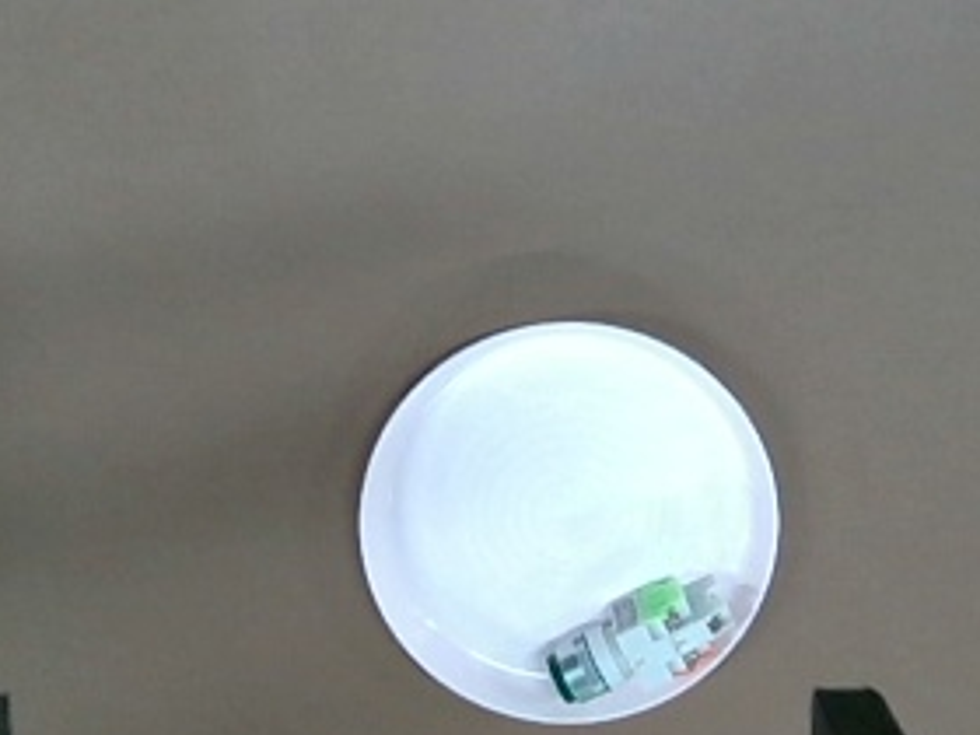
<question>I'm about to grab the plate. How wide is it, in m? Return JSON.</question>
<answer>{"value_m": 0.185}</answer>
